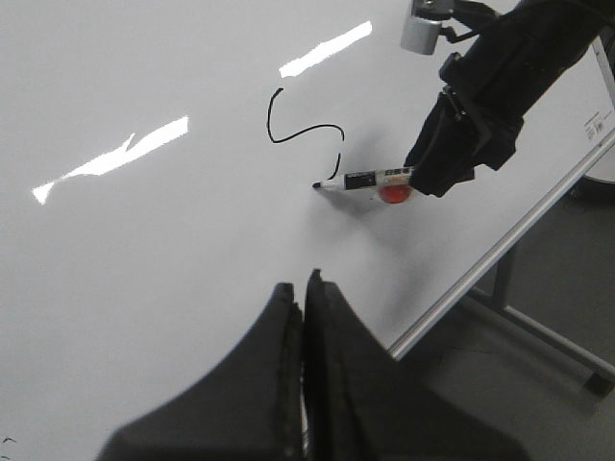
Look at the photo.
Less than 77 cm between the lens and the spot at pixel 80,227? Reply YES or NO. YES
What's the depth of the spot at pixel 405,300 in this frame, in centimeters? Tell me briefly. In this image, the depth of the spot at pixel 405,300 is roughly 48.8 cm.
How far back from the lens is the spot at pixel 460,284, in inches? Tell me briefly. From the lens, the spot at pixel 460,284 is about 20.7 in away.
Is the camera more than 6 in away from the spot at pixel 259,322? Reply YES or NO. NO
